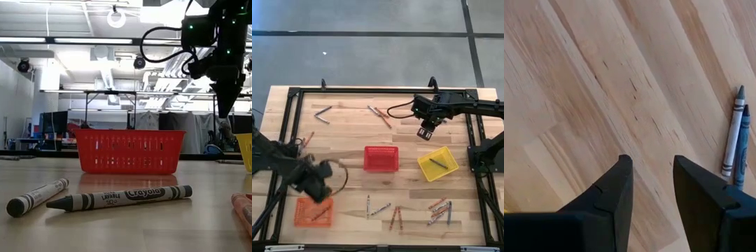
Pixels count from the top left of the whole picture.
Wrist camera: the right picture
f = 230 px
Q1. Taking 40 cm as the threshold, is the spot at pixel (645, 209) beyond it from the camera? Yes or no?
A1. No.

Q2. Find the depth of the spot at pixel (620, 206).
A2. 6.1 cm.

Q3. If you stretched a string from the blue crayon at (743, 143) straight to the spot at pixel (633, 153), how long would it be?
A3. 11.1 cm.

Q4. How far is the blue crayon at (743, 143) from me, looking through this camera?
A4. 22.2 cm.

